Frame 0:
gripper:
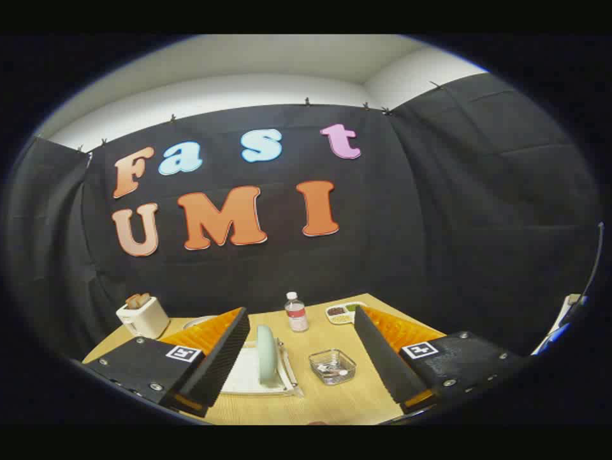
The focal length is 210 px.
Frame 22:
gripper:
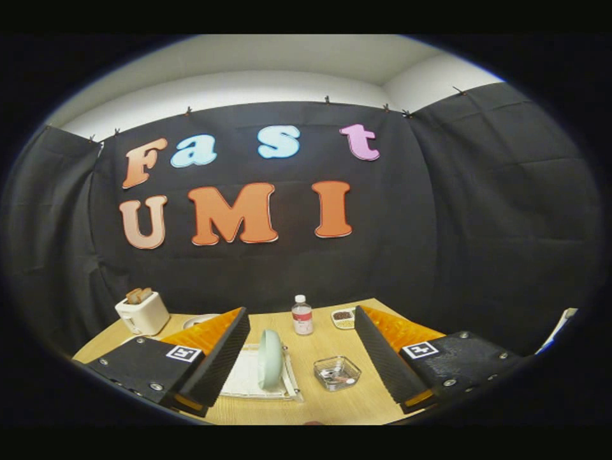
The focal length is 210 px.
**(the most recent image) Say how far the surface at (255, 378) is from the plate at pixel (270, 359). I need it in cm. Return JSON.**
{"estimate_cm": 17.0}

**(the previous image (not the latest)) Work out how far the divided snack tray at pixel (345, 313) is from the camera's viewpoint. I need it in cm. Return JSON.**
{"estimate_cm": 69.3}

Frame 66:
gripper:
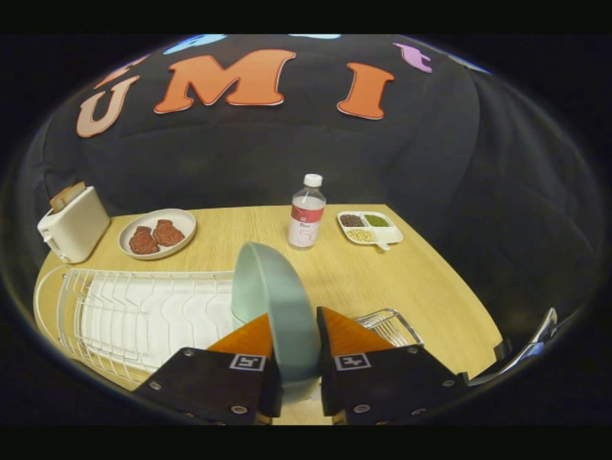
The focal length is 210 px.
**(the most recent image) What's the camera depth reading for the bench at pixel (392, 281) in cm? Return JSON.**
{"estimate_cm": 38.5}

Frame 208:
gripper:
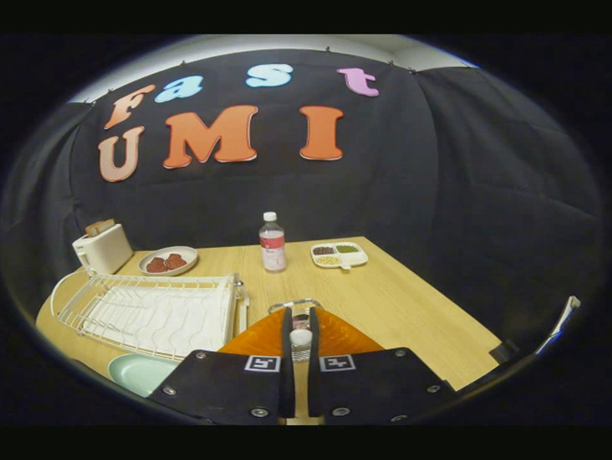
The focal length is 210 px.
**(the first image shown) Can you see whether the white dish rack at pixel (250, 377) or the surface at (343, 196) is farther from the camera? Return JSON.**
{"estimate": "surface at (343, 196)"}

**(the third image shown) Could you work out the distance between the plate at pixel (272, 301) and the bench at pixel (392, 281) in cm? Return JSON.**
{"estimate_cm": 35.2}

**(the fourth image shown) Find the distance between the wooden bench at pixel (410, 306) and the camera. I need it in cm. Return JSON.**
{"estimate_cm": 38.1}

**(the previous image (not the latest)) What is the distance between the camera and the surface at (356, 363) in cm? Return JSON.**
{"estimate_cm": 6.7}

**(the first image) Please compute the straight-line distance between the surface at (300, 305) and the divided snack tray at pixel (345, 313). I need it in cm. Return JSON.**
{"estimate_cm": 21.3}

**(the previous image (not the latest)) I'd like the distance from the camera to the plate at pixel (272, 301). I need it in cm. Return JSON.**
{"estimate_cm": 9.9}

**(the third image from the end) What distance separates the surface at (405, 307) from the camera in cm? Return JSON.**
{"estimate_cm": 87.4}

